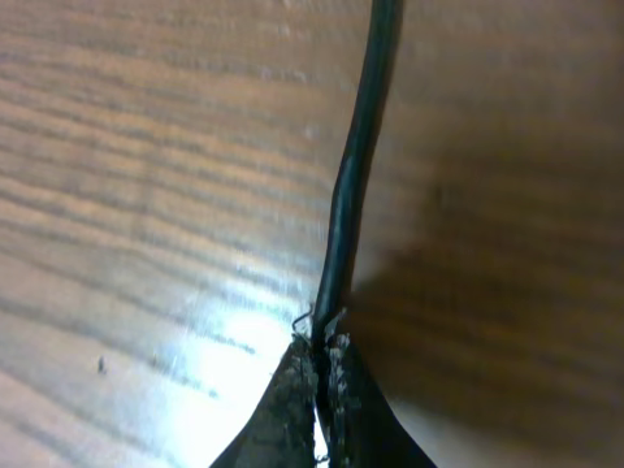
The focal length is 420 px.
> Given 66 mm, is the spot at (51,352) nearer the camera than that?
No
> Given 180 mm, is the spot at (467,195) nearer the camera than that?
Yes
> Given 200 mm, is the spot at (260,92) nearer the camera than that?
Yes
